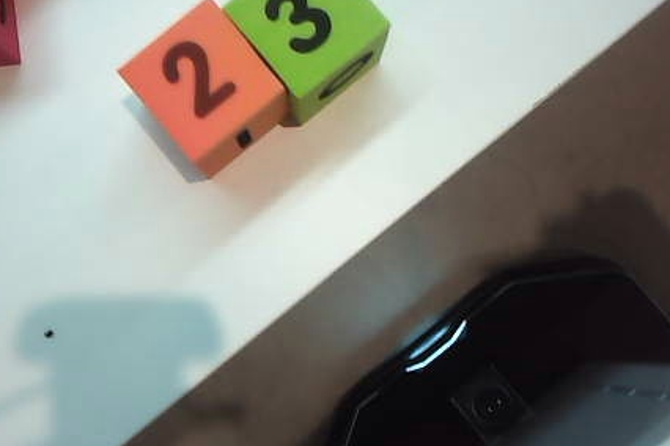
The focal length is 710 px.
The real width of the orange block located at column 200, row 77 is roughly 48 millimetres.
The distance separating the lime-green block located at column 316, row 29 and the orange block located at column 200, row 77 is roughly 52 millimetres.
